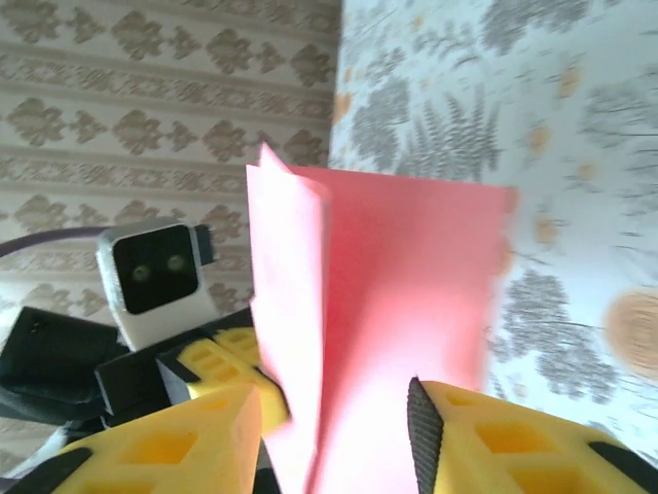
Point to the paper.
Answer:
[402, 298]

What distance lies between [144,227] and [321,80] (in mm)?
560

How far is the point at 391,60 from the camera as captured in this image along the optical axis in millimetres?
442

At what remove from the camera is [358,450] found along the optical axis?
0.140 meters

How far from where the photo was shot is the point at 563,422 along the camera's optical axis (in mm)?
68

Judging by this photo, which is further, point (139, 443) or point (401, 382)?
point (401, 382)

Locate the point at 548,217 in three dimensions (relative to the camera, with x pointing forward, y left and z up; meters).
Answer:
(0.243, -0.132, 0.018)

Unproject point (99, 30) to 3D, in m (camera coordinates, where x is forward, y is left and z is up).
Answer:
(0.575, 0.338, 0.313)

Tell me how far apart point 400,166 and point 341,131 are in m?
0.196

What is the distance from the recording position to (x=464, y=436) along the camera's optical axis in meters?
0.064

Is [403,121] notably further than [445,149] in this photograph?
Yes

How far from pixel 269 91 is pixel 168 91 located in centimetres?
15.9

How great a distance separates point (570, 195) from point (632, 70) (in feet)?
0.220

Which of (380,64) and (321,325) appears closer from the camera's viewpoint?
(321,325)

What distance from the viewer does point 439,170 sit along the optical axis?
0.352 metres

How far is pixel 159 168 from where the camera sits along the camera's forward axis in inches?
25.18

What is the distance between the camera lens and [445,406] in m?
0.076

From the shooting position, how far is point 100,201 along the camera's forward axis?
624mm
